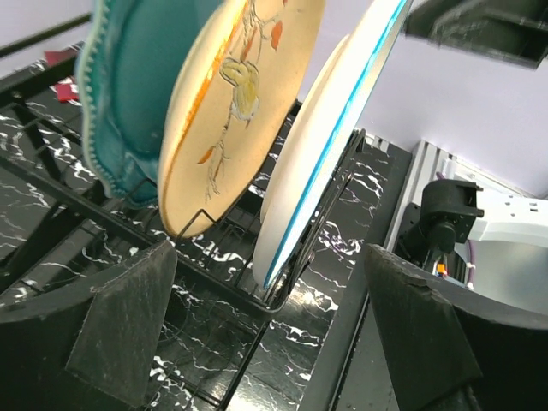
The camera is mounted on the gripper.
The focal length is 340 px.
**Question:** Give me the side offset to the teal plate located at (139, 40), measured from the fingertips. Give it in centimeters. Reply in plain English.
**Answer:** To line the gripper up with the teal plate located at (139, 40), it needs to move 7.5 centimeters to the left.

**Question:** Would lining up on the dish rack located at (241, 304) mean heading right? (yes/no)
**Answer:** No.

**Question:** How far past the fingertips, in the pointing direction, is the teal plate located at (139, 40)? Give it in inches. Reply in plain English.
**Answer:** Projected onto the approach axis, the distance from the fingertips to the teal plate located at (139, 40) comes to 4.3 inches.

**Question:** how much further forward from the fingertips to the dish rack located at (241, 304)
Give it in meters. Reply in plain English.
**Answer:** The dish rack located at (241, 304) lies ahead of the gripper tips, along the gripper axis, by 0.006 meters.

